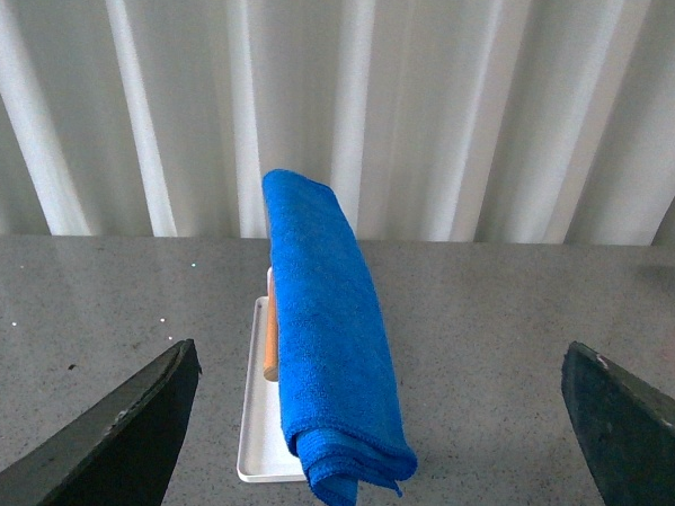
Query: Tell me the distance from the camera to the wooden rod at x=269, y=348.
(A) 20.4 cm (B) 32.2 cm
Result: B
Query: How far into the scene is the towel at x=329, y=348, counting from the camera?
(A) 30.3 cm (B) 43.8 cm
Result: A
Query: How much farther from the viewer is the point at x=609, y=349 than the point at x=308, y=309?
(A) 20.2 cm (B) 9.2 cm
Result: A
Query: Is the point at x=490, y=120 nearer to the camera than the point at x=246, y=471, or the other way round?
(A) the point at x=490, y=120 (B) the point at x=246, y=471
Result: B
